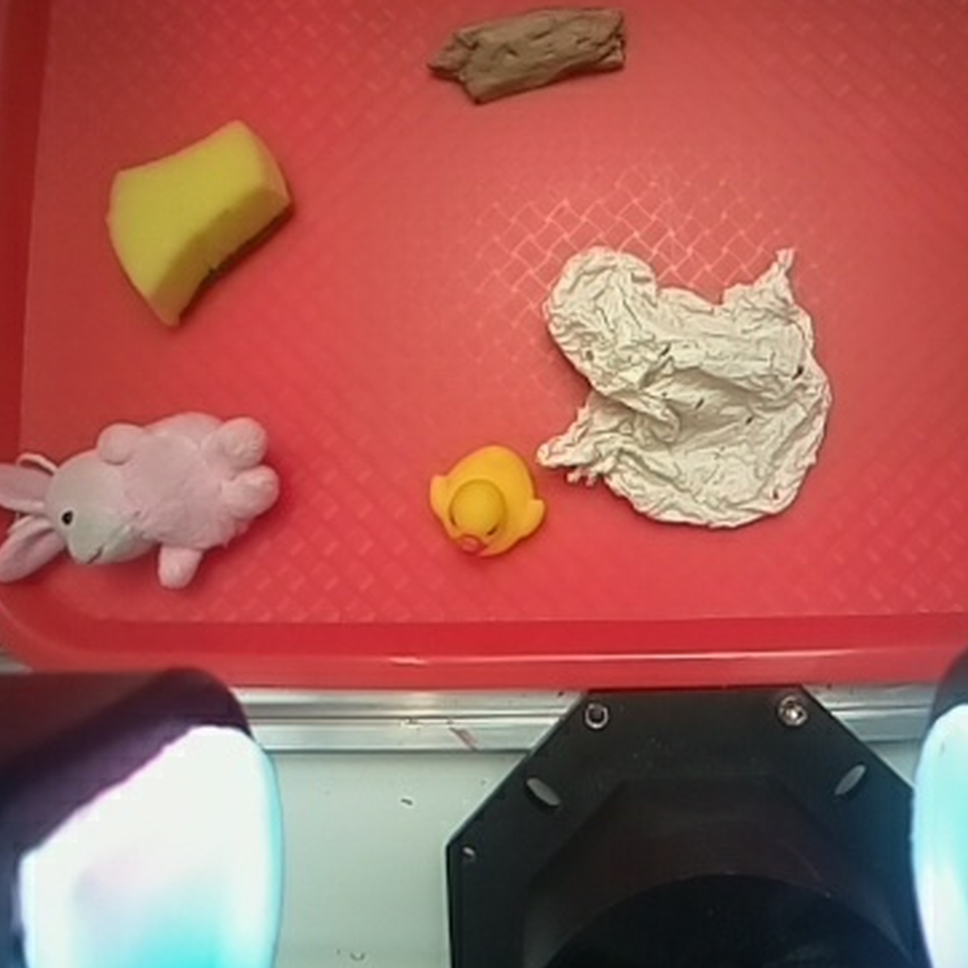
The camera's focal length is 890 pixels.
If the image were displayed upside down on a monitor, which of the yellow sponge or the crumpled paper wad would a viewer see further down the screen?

the yellow sponge

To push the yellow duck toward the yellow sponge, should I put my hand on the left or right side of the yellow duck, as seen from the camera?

right

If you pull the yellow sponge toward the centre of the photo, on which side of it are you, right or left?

right

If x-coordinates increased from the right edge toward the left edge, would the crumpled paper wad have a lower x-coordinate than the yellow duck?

yes

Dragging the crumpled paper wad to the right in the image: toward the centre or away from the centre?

away from the centre

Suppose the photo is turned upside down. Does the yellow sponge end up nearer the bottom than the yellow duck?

yes

